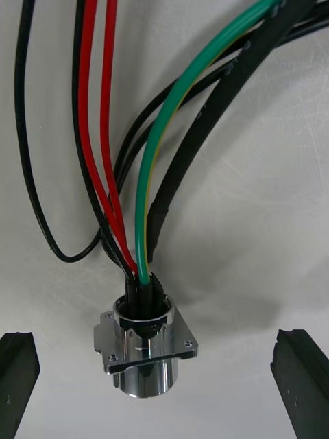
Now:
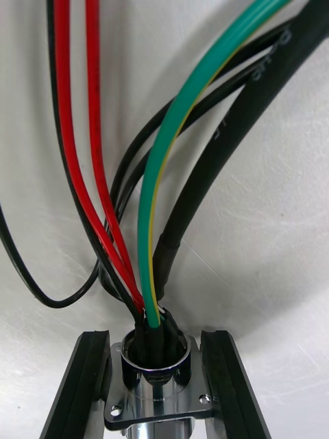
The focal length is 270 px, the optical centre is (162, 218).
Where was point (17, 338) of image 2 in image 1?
[38, 310]
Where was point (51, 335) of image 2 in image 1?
[68, 307]
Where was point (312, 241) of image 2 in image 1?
[291, 219]
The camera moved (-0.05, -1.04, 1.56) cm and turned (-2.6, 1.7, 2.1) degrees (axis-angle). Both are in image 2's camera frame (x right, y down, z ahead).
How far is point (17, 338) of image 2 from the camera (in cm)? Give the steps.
Match in image 1: (38, 310)
Lens distortion: small
With the camera's turn undone = (38, 310) rotated by (2.6, -1.7, -2.1) degrees = (33, 302)
Parallax in y = 302 - 338 = -36 px
Pixels from centre = 302 - 218 = 84 px
Depth = (focal length * move down - pixels from centre * move ahead) / parallax = (270 * (-1.04) - 84 * 1.56) / (-36) = (-280.8 - 131.04) / (-36) = -411.84 / (-36) = 11.4 cm
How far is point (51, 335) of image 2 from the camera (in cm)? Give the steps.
Match in image 1: (68, 307)
Lens distortion: small
With the camera's turn undone = (68, 307) rotated by (2.6, -1.7, -2.1) degrees = (63, 298)
Parallax in y = 298 - 335 = -37 px
Pixels from centre = 298 - 218 = 80 px
Depth = (focal length * move down - pixels from centre * move ahead) / parallax = (270 * (-1.04) - 80 * 1.56) / (-37) = (-280.8 - 124.8) / (-37) = -405.6 / (-37) = 11.0 cm
